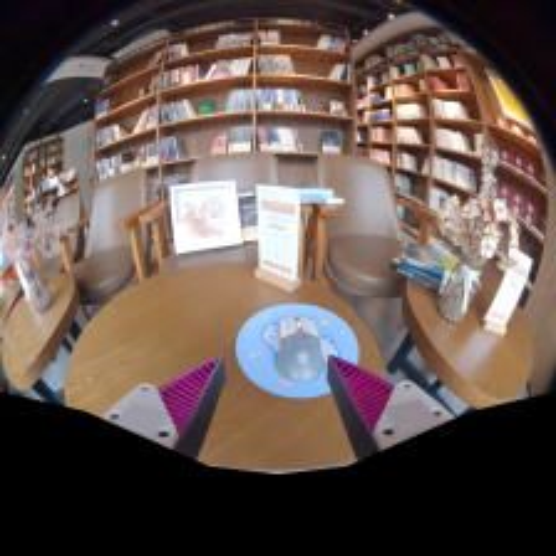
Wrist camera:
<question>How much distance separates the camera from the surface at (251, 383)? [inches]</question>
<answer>11.1 in.</answer>
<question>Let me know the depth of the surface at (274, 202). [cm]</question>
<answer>40.8 cm.</answer>
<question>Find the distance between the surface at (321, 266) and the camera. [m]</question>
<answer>0.856 m.</answer>
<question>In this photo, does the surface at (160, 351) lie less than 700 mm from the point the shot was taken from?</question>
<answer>Yes.</answer>
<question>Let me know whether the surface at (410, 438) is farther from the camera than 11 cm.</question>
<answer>No.</answer>
